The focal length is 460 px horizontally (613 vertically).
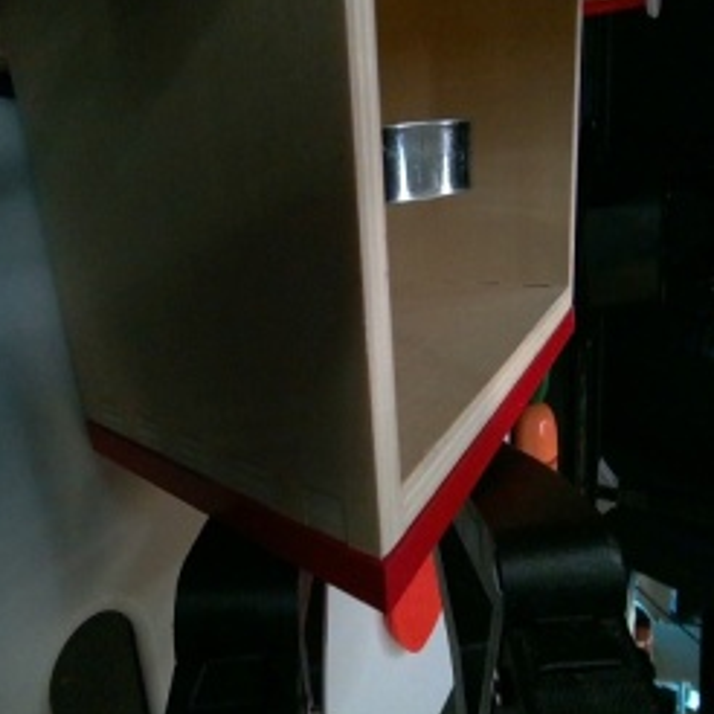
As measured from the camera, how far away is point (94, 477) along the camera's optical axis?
12.4 cm

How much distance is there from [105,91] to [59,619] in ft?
0.332

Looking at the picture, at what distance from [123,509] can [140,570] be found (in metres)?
0.016

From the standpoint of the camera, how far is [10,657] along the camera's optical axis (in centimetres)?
11.0

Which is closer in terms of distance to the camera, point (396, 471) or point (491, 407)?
point (396, 471)

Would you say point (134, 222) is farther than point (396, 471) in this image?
Yes

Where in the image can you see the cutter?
(425, 161)

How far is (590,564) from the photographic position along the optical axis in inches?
2.79

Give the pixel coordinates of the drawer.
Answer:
(483,306)

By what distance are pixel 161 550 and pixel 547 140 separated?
143 millimetres

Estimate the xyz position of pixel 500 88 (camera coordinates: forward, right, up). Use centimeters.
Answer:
(12.2, 3.9, 5.5)

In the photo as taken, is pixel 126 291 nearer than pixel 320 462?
No

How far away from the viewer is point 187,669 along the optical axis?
6.9cm

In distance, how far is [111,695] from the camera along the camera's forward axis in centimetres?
12.9

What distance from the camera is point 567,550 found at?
7.2 centimetres

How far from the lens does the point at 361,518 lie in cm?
6.1

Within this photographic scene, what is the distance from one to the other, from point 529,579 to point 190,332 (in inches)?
2.49

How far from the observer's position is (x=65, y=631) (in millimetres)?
119

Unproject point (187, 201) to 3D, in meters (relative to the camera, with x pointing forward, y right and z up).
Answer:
(0.070, -0.026, 0.018)
